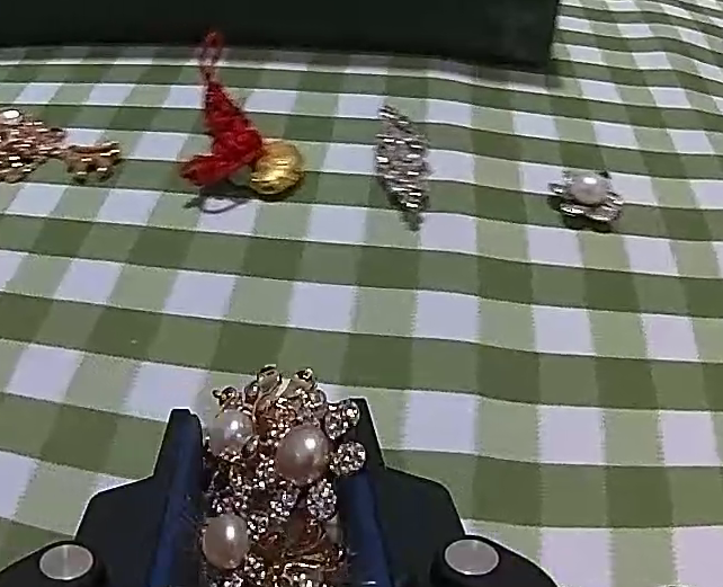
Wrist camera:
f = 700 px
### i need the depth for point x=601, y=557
It's roughly 4.7 inches from the lens.

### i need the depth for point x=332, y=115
It's roughly 8.4 inches from the lens.

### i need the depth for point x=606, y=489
It's roughly 5.1 inches from the lens.

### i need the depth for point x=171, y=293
It's roughly 6.3 inches from the lens.

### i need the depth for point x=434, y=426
It's roughly 5.5 inches from the lens.

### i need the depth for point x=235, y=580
It's roughly 4.1 inches from the lens.

